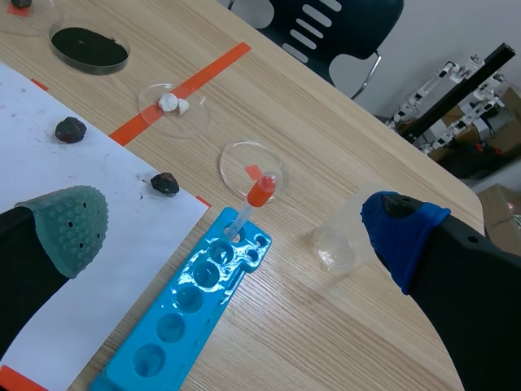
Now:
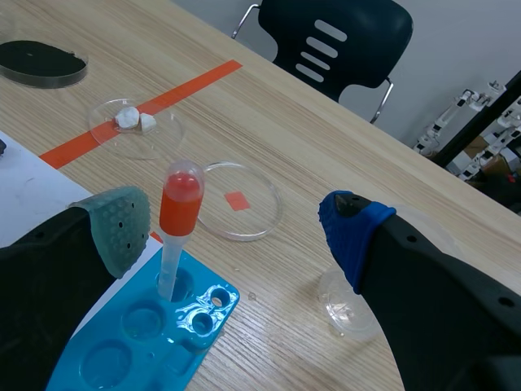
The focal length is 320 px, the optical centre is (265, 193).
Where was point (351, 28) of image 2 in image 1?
[346, 0]
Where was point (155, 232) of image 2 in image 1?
[199, 196]
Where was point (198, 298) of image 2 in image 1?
[249, 241]
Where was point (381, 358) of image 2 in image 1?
[353, 285]
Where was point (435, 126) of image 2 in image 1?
[416, 95]
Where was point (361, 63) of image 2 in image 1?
[352, 35]
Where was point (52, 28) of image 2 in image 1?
[91, 13]
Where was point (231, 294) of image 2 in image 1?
[267, 239]
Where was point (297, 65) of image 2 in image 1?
[291, 31]
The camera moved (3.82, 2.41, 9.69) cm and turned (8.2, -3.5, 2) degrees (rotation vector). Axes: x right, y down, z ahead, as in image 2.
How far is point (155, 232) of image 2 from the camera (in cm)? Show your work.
Same point in image 1: (199, 196)
Lens distortion: small
Without the rotation = (199, 196) rotated by (-8.2, 3.5, -2) degrees = (219, 244)
Parallax in x = 219 - 155 = 64 px
Pixels from centre = 219 - 265 = -46 px
Depth = (focal length · move right - pixels from centre · move ahead) / parallax = (320 · 3.82 - (-46) · 9.69) / 64 = (1222.4 - (-445.74)) / 64 = 1668.14 / 64 = 26.1 cm
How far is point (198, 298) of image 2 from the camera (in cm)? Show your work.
Same point in image 1: (249, 241)
Lens distortion: small
Without the rotation = (249, 241) rotated by (-8.2, 3.5, -2) degrees = (271, 289)
Parallax in x = 271 - 198 = 73 px
Pixels from centre = 271 - 265 = 6 px
Depth = (focal length · move right - pixels from centre · move ahead) / parallax = (320 · 3.82 - 6 · 9.69) / 73 = (1222.4 - 58.14) / 73 = 1164.26 / 73 = 15.9 cm
